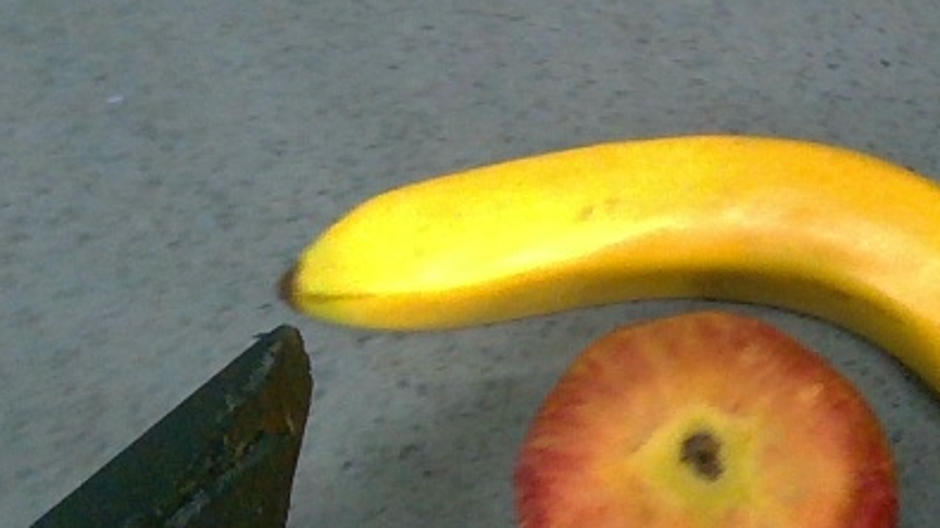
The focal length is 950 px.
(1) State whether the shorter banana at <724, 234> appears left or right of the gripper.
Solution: right
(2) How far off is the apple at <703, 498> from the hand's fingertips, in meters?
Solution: 0.060 meters
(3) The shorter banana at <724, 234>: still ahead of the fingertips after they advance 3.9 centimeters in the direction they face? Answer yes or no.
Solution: yes
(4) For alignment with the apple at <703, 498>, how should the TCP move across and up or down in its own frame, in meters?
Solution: right: 0.007 meters / down: 0.054 meters
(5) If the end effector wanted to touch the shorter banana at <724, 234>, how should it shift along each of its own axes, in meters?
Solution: right: 0.018 meters / down: 0.052 meters / forward: 0.092 meters
